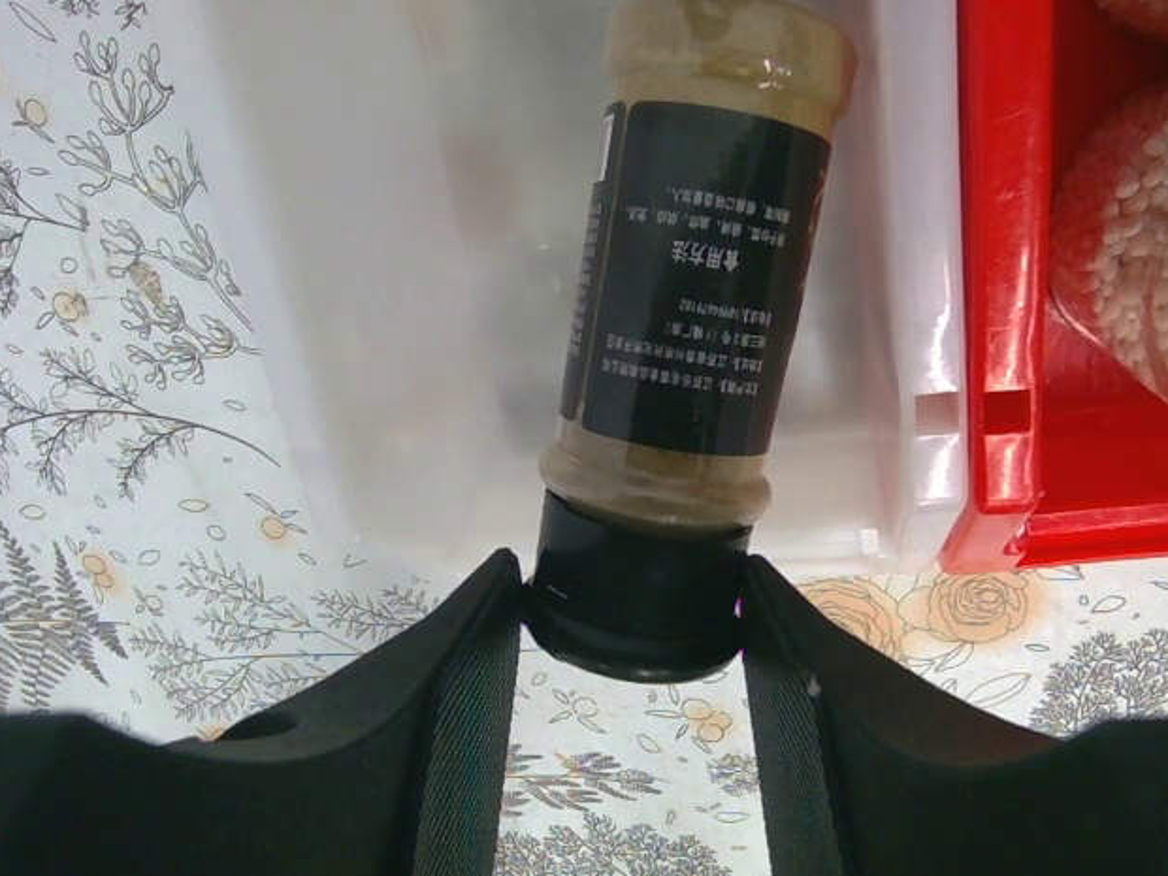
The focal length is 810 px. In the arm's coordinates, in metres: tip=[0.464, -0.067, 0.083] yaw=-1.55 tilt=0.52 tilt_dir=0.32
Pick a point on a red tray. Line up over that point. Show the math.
Red tray: pixel (1104, 481)
Where the gripper would land: (634, 562)
Gap right in the image ≈ 0.094 m
Gap up in the image ≈ 0.005 m
Image right, in the arm's axes = (cos(yaw), sin(yaw)) = (cos(-1.55), sin(-1.55)) = (0.021, -1.000)
Image up, in the arm's axes = (-sin(yaw), cos(yaw)) = (1.000, 0.021)
Move = gap right * image right + gap up * image up = 0.094 * (0.021, -1.000) + 0.005 * (1.000, 0.021) = (0.007, -0.094) m
New position = tip + move = (0.464, -0.067) + (0.007, -0.094) = (0.471, -0.161) m
Distance to move = sqrt(0.007^2 + (-0.094)^2) = 0.094 m
Lined up before the move (within 0.02 m)? 0.094 >= 0.02, so no
